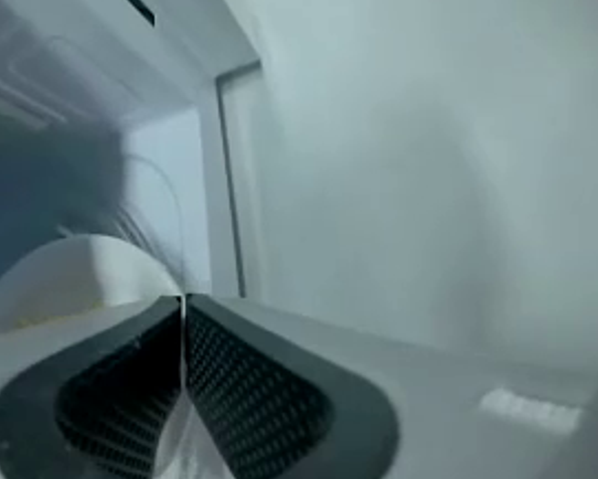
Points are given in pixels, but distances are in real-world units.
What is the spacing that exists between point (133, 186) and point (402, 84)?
0.540 feet

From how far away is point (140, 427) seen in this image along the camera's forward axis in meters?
0.09

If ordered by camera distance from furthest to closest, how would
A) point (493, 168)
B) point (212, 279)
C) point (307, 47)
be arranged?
point (307, 47), point (493, 168), point (212, 279)

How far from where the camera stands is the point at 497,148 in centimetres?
17.2

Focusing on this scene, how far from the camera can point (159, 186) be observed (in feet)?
0.52

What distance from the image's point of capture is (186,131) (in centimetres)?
15.7

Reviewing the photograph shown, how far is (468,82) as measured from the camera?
7.01 inches

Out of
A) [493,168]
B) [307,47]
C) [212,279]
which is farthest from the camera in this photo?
[307,47]

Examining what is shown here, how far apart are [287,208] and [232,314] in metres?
0.10

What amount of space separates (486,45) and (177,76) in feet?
0.60

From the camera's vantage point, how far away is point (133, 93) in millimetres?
132

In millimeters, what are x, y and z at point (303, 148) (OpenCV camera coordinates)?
(4, -52, 194)

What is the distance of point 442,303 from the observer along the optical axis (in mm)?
170

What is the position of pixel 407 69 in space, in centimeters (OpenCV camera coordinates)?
(6.9, -9.5, 18.7)

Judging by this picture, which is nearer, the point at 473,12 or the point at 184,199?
the point at 184,199

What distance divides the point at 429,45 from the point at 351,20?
5.4 centimetres

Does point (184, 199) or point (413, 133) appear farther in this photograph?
point (413, 133)

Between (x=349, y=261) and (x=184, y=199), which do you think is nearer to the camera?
(x=184, y=199)

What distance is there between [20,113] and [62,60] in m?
0.05

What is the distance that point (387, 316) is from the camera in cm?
17.4

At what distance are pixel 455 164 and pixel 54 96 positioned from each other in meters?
0.20

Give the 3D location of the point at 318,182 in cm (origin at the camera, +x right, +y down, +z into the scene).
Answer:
(1.2, -3.1, 19.0)

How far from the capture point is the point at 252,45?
0.18 metres
